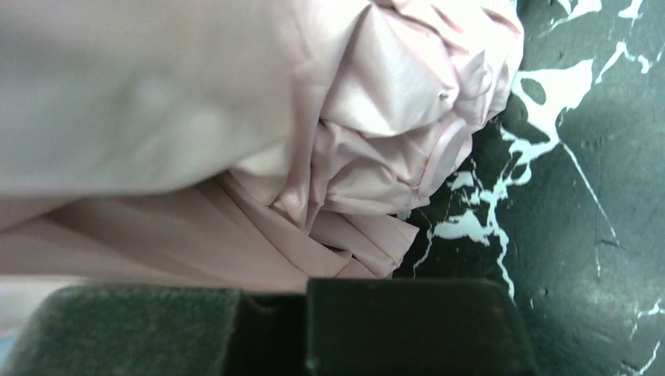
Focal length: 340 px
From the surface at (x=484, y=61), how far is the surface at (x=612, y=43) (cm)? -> Around 3.5 cm, point to point.
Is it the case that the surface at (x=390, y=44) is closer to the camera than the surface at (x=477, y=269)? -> Yes.
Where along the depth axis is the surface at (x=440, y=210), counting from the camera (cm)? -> Approximately 12.5 cm.
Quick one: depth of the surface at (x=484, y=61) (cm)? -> 9.6 cm from the camera.
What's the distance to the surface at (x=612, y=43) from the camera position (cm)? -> Roughly 9.3 cm from the viewpoint.
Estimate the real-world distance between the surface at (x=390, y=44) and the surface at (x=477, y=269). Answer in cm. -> That's roughly 8.4 cm.
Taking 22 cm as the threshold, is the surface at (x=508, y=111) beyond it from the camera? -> No.
